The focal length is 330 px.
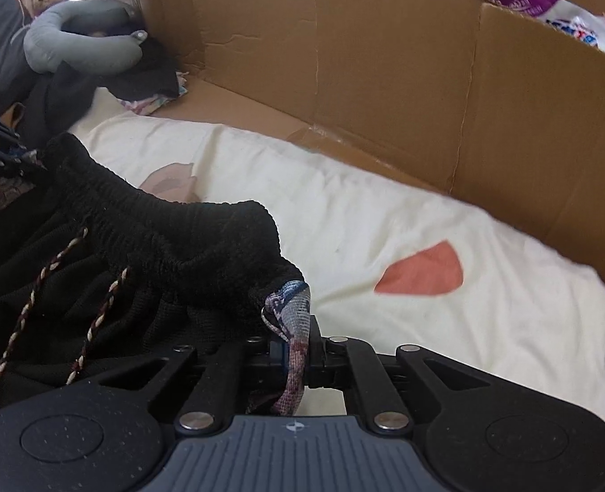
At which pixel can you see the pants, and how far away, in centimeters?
(121,255), 16.8 centimeters

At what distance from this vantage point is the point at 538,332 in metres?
0.21

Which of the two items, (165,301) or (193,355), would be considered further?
(165,301)

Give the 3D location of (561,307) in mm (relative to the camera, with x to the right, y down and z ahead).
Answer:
(216, 51, 209)

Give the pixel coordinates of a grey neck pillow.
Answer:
(77, 33)

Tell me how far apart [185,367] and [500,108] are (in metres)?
0.30

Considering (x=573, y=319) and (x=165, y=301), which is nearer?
(x=165, y=301)

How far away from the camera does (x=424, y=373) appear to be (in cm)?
7.5

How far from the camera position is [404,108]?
1.086 ft

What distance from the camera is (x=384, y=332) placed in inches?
9.28

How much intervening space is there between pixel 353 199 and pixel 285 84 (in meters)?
0.24

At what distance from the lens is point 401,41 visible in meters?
0.28

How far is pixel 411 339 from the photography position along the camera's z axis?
23.1 centimetres

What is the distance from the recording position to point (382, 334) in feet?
0.77

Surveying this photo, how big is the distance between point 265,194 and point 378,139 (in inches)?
6.35

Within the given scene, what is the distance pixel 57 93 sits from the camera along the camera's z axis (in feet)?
1.28

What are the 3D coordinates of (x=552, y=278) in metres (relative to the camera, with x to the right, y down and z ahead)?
(0.217, 0.028, 0.227)

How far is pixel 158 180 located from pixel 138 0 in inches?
21.06

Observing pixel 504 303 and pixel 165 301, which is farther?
pixel 504 303
